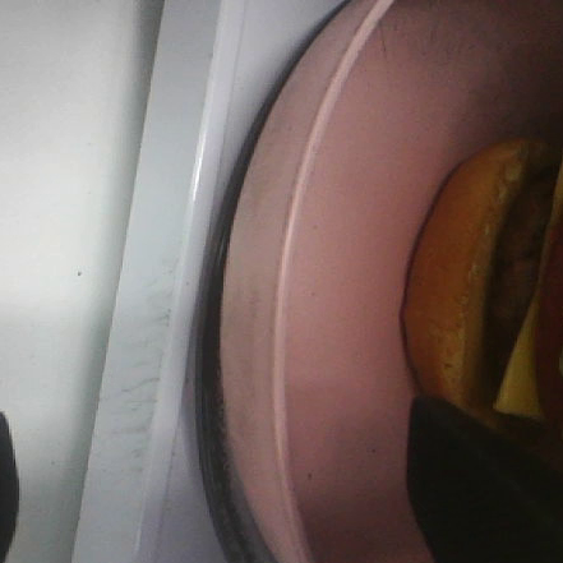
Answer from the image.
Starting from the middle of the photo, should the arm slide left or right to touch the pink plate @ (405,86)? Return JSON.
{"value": "right"}
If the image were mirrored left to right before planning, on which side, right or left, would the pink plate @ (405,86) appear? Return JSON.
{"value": "left"}
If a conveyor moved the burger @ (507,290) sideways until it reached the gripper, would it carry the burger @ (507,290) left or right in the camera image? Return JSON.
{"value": "left"}
